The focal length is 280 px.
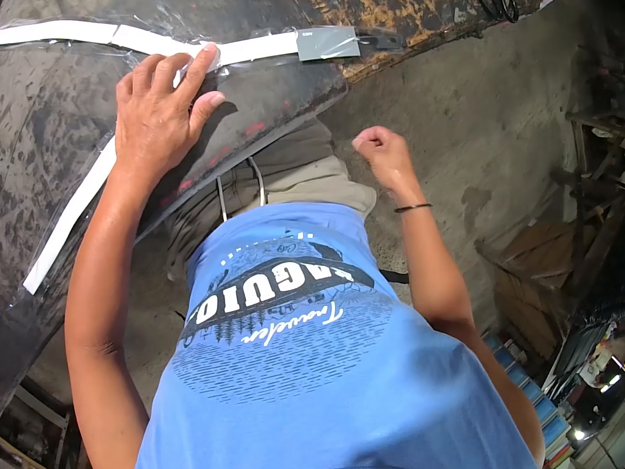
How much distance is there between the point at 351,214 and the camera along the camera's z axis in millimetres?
465

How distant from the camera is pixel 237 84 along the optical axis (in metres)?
0.269

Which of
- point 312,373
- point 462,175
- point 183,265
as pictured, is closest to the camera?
point 312,373

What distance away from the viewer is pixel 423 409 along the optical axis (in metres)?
0.150

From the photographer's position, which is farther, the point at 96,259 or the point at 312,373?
the point at 96,259

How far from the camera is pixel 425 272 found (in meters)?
0.374

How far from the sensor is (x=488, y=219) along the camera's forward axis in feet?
5.040

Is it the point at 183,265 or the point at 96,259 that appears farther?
the point at 183,265

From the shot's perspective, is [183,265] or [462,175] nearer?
[183,265]

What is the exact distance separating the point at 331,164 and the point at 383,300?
283 millimetres

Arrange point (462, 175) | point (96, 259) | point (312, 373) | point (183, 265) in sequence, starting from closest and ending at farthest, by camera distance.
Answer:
point (312, 373) < point (96, 259) < point (183, 265) < point (462, 175)

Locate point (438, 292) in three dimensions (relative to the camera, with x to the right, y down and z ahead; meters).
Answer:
(0.179, 0.082, 0.359)

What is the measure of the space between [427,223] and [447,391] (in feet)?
0.859

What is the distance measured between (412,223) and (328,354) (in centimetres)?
26.2

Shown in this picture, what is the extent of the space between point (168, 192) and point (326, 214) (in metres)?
0.236

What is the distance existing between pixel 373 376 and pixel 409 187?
0.281 m

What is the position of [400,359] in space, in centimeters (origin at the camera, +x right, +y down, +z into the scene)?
(6.6, 9.1, 18.1)

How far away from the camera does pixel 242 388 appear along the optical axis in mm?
170

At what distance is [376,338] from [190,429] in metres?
0.153

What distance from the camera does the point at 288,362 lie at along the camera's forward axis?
0.186 meters

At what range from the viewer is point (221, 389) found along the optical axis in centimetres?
16.8

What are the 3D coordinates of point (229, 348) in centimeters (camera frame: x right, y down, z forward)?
(-6.5, 9.1, 20.0)

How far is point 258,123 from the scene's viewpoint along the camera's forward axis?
289 millimetres
